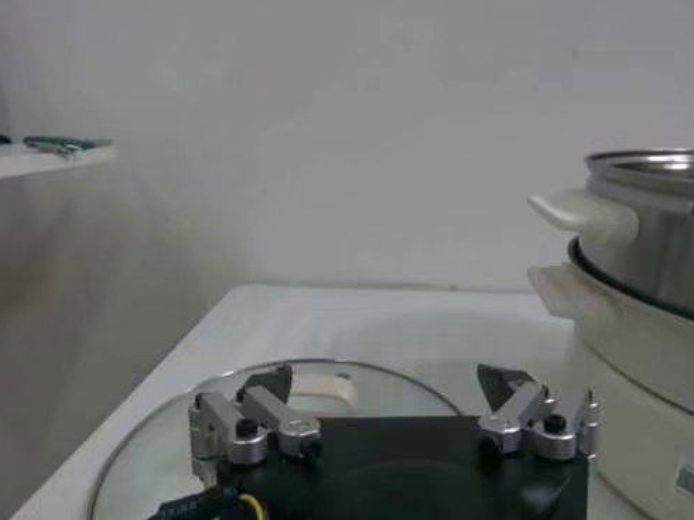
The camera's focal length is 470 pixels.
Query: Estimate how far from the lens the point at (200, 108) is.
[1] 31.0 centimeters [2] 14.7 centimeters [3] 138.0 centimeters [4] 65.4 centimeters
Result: 4
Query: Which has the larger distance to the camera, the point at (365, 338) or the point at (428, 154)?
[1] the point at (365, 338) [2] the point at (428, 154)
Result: 2
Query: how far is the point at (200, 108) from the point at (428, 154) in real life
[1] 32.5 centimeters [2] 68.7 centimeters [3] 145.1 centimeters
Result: 1
